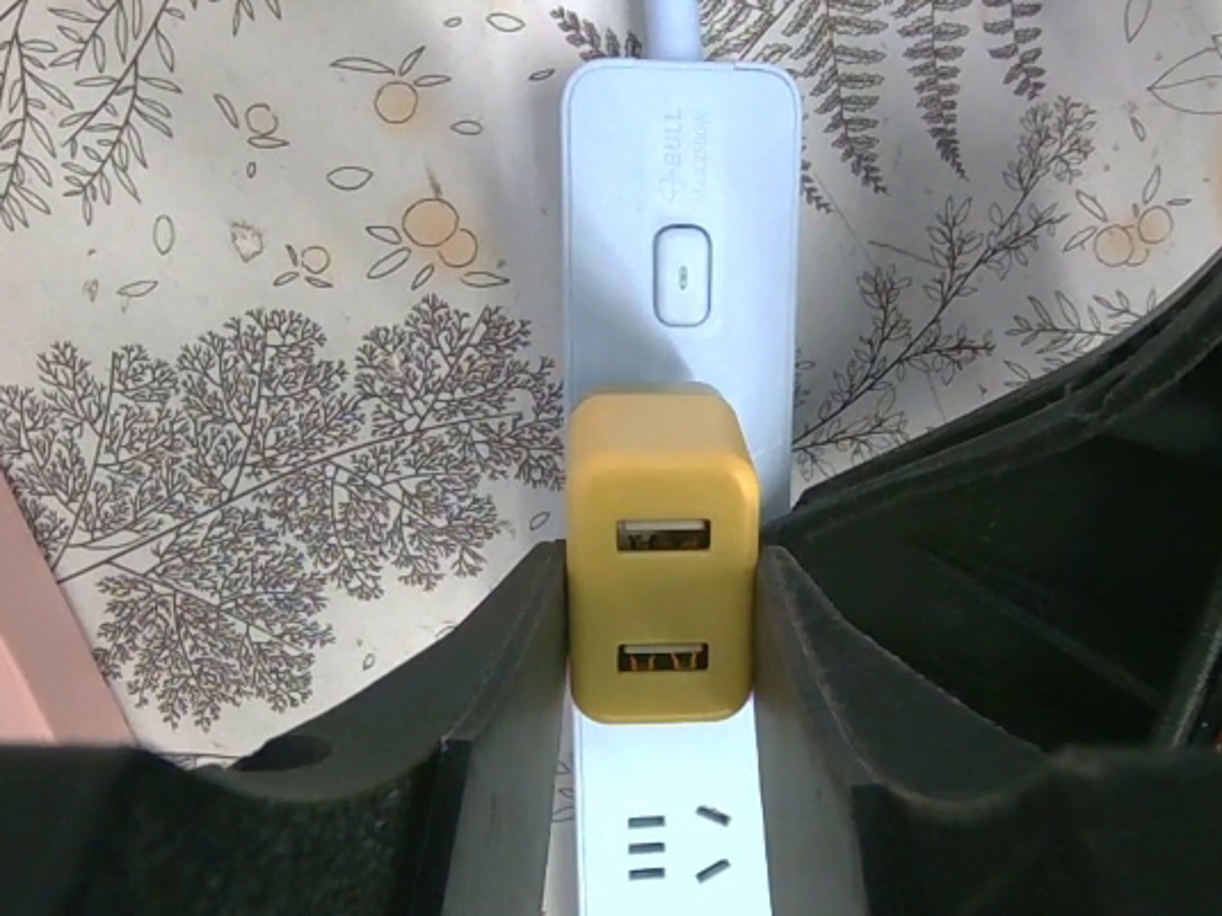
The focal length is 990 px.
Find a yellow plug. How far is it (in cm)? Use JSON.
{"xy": [663, 487], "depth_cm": 12.8}
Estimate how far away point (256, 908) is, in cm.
4.0
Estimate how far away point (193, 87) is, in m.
0.19
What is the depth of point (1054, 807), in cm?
3.6
